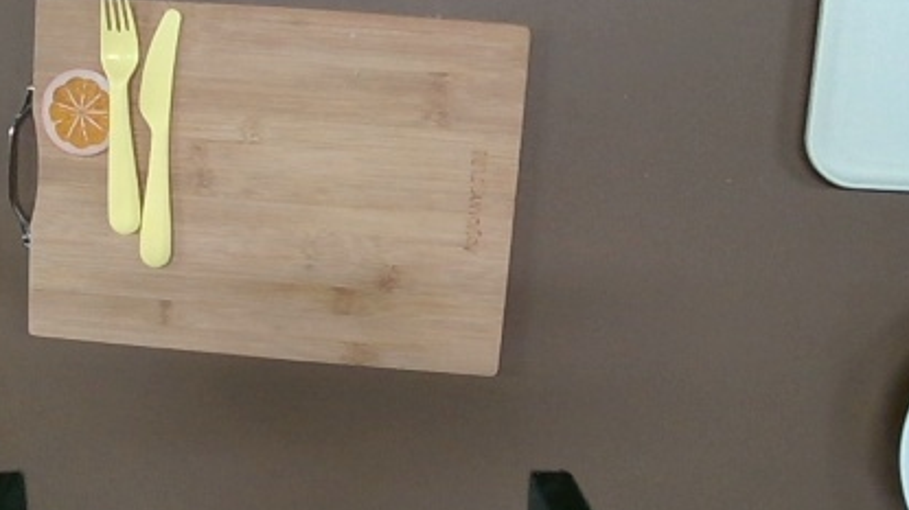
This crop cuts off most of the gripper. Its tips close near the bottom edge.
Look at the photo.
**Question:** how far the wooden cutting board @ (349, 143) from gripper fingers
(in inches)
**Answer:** 16.0

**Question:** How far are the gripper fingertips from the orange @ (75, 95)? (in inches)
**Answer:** 17.7

